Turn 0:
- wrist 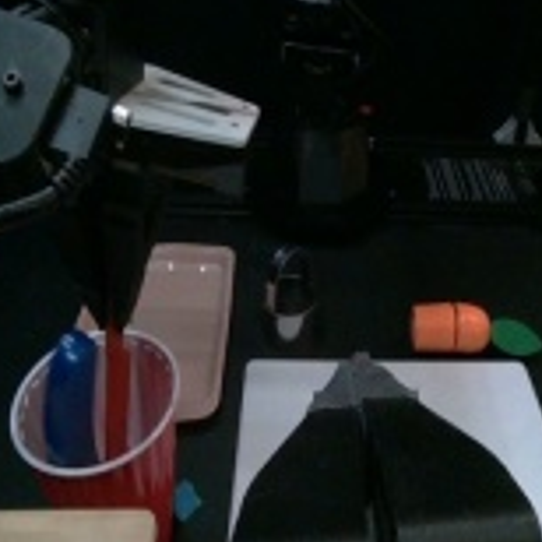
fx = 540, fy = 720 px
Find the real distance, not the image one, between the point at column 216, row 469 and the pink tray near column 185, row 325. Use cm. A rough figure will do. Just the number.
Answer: 16
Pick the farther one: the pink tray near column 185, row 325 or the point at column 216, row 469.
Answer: pink tray near column 185, row 325
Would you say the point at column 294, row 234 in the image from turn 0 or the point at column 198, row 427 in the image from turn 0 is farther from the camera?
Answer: point at column 294, row 234 in the image from turn 0
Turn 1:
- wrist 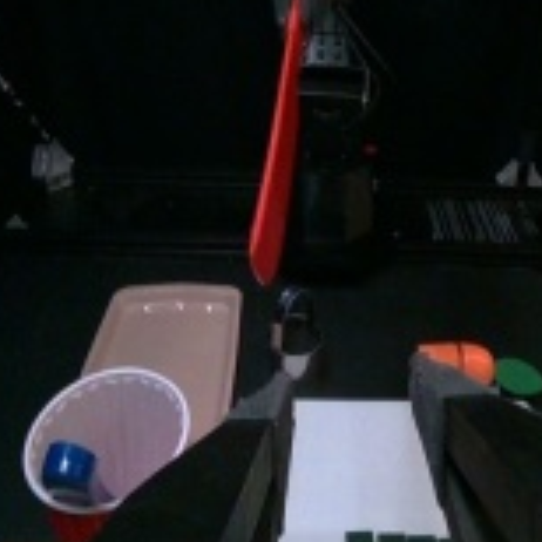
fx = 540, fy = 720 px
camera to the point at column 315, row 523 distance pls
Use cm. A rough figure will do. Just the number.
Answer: 43
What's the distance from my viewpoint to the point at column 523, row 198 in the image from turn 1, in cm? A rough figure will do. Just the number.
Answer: 77
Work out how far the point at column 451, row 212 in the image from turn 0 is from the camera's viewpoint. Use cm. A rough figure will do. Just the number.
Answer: 70
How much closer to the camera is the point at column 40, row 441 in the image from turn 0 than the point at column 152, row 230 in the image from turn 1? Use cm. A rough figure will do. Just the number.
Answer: 43
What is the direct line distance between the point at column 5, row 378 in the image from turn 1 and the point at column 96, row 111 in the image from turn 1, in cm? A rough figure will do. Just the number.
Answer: 41
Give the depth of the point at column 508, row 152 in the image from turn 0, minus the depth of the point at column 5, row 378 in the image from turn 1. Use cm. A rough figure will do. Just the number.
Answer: 18
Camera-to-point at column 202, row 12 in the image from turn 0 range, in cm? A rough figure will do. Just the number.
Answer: 82
